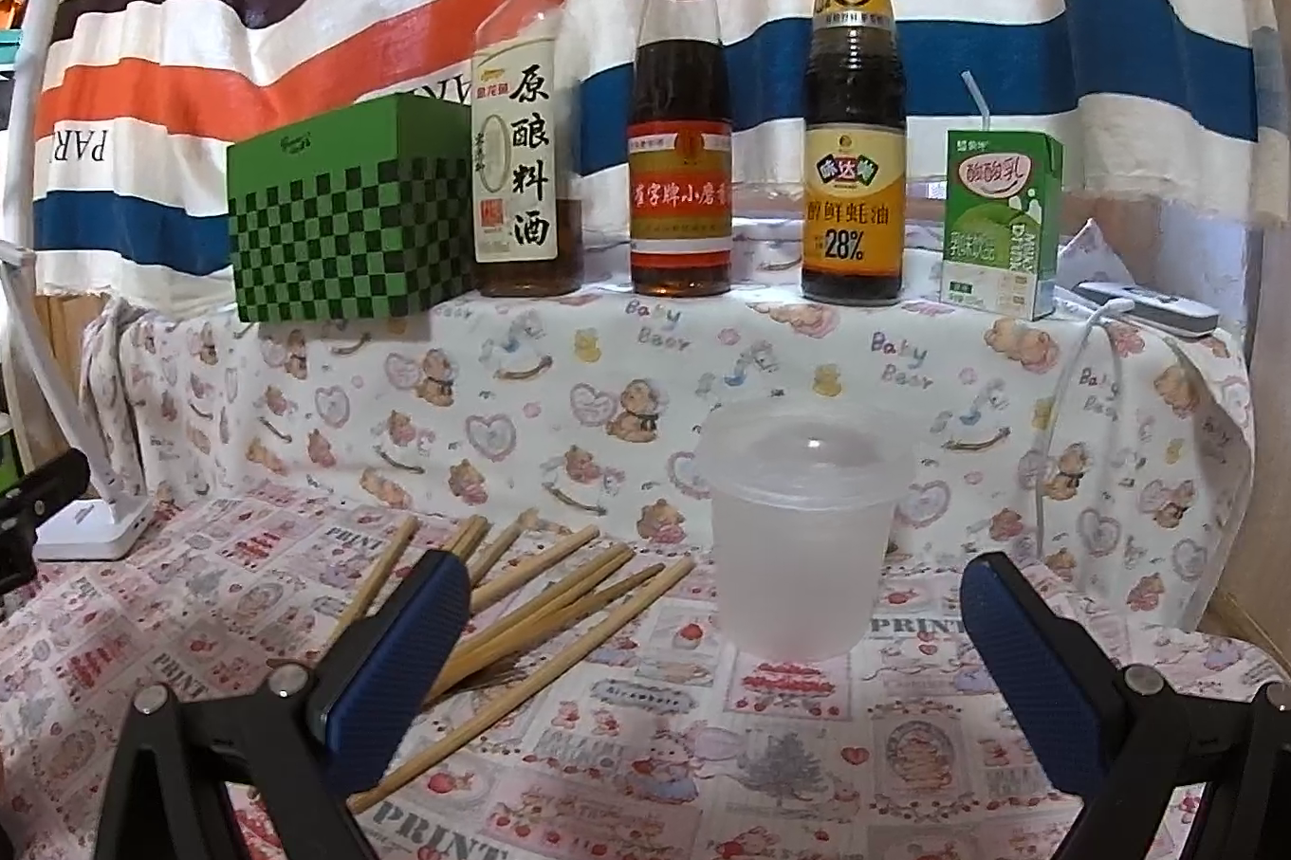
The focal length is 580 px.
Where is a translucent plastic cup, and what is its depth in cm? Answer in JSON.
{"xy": [798, 534], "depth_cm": 21.7}
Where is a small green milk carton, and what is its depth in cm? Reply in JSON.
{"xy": [1002, 221], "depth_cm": 28.9}
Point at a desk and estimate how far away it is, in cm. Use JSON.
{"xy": [817, 837], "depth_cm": 15.0}
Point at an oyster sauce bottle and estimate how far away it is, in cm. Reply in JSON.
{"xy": [855, 145], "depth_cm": 28.0}
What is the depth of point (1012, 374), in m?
0.29
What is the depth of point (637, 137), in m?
0.31
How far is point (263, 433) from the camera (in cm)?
36.2
